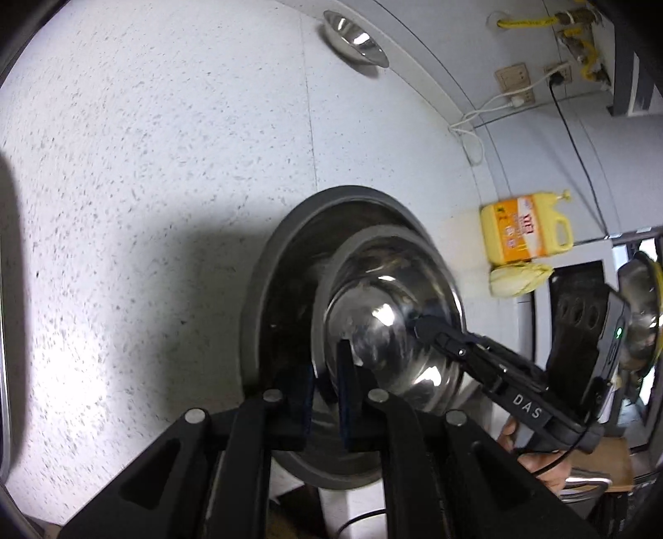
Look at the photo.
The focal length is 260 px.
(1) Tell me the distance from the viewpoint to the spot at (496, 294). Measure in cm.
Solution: around 48.9 cm
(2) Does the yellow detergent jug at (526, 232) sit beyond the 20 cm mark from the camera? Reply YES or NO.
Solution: YES
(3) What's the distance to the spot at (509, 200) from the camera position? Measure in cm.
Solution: around 45.6 cm
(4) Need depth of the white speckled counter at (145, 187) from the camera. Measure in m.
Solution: around 0.110 m
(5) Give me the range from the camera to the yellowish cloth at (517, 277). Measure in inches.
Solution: around 17.2 in
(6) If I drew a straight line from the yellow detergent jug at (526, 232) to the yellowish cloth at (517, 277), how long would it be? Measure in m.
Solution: around 0.100 m
